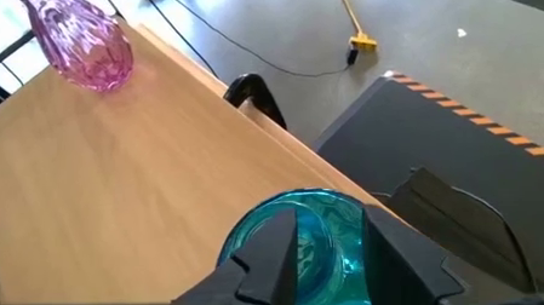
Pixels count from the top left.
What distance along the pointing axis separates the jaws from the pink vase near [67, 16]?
Roughly 8.2 in.
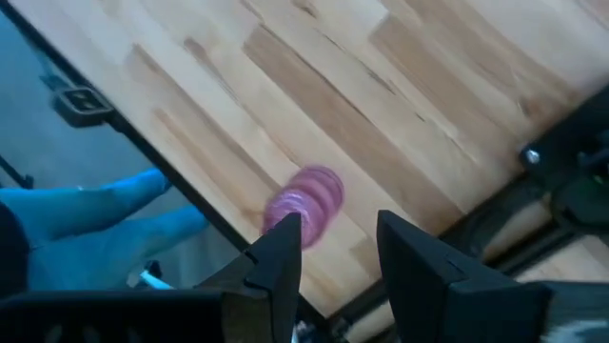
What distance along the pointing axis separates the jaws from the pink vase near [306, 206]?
Roughly 6.2 in.
